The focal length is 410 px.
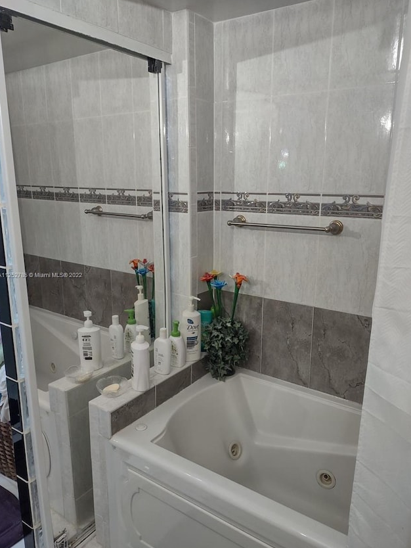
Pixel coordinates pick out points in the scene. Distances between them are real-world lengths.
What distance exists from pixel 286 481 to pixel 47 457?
41.2 inches

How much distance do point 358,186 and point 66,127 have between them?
1169mm

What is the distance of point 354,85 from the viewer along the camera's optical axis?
162 cm

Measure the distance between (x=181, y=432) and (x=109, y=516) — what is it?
0.43 metres

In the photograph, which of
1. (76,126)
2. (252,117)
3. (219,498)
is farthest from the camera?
(252,117)

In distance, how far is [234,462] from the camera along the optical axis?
75.9 inches

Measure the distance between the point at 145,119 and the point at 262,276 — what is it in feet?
2.98

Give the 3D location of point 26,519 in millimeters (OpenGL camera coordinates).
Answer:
(-659, -903, -1504)

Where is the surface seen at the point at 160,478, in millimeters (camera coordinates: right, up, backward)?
(-160, -726, -1450)

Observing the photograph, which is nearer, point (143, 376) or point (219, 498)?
point (219, 498)

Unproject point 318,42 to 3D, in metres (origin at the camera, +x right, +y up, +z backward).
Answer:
(0.46, 0.94, -1.67)

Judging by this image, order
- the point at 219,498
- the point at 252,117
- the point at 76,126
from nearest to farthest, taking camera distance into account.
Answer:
the point at 219,498
the point at 76,126
the point at 252,117

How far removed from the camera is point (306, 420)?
1.92m

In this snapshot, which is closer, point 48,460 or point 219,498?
point 219,498

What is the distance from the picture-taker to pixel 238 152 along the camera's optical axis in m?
1.97

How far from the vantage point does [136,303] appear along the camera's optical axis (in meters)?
1.91

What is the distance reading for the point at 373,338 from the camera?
2.94 feet

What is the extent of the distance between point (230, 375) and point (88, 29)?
1607mm

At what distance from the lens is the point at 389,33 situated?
4.96 ft

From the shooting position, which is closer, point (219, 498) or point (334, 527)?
point (219, 498)

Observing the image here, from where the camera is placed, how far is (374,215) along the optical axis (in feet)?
5.41

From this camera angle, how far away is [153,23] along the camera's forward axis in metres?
1.71

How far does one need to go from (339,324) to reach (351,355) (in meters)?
0.15
